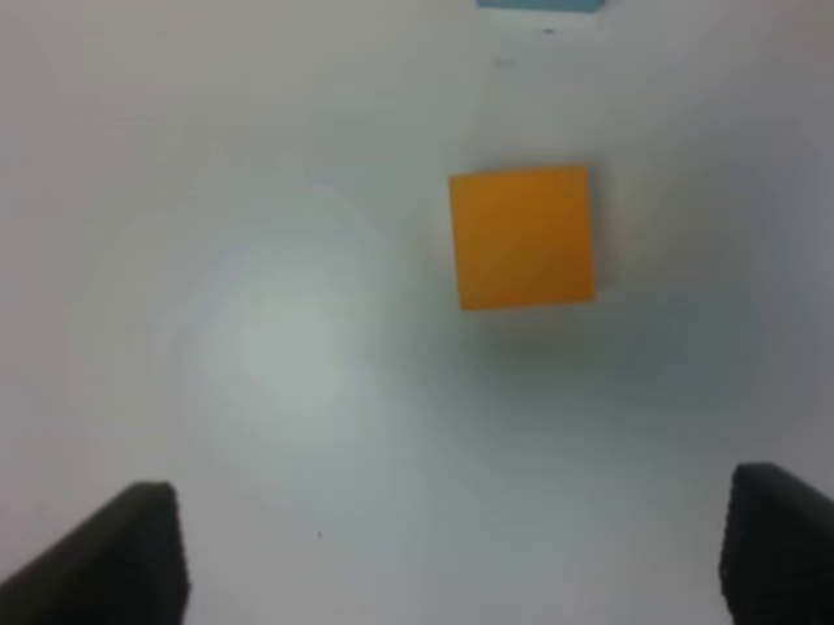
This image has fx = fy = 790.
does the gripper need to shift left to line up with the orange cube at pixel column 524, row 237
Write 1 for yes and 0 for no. 0
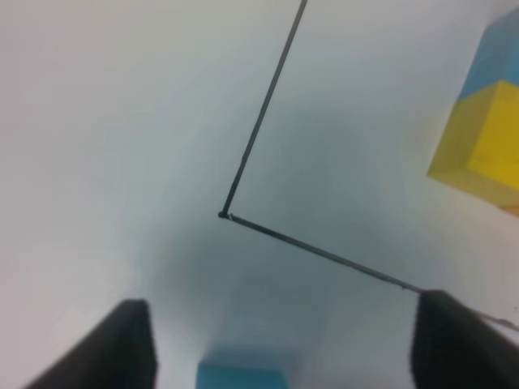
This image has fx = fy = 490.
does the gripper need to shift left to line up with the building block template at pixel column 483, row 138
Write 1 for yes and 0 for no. 0
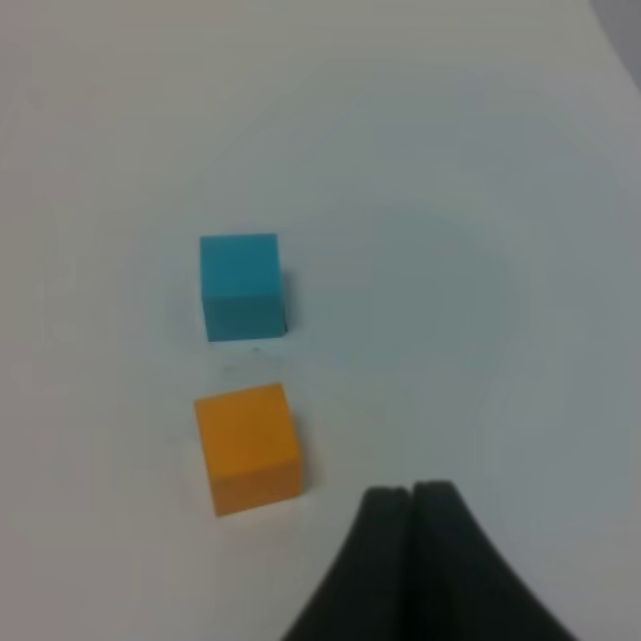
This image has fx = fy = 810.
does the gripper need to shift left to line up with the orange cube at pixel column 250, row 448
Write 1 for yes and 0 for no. 1
